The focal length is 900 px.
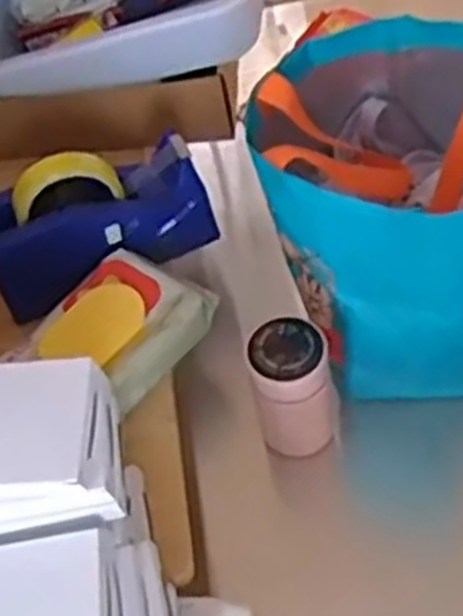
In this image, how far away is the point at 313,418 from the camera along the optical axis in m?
0.762

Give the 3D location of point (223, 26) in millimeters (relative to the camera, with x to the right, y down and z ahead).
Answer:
(-7, -252, 832)

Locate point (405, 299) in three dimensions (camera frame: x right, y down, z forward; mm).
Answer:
(130, -6, 668)

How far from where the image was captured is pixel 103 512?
21.67 inches

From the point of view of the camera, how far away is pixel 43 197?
77.5 centimetres

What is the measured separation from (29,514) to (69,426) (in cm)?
5.9

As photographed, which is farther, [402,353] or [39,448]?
[402,353]

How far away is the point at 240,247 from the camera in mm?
930

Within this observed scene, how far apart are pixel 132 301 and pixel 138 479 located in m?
0.147

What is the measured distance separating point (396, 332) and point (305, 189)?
0.147 metres

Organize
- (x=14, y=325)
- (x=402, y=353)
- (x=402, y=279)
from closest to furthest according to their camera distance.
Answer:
(x=402, y=279), (x=402, y=353), (x=14, y=325)

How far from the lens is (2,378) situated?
1.862ft

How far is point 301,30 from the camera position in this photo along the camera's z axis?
1124 mm

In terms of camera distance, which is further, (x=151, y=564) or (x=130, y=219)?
(x=130, y=219)

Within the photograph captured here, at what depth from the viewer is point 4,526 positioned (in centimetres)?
54.9

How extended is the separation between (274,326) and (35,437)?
22.5 centimetres

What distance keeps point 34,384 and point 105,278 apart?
21.8 centimetres

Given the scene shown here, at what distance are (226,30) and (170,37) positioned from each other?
52 mm

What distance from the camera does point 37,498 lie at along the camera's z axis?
0.535m

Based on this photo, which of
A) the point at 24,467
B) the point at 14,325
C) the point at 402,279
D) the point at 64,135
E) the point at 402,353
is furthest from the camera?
the point at 64,135

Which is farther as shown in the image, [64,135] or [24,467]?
[64,135]

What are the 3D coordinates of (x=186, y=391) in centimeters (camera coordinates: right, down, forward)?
(-4.5, 8.5, 90.9)

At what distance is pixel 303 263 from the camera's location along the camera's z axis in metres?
0.723
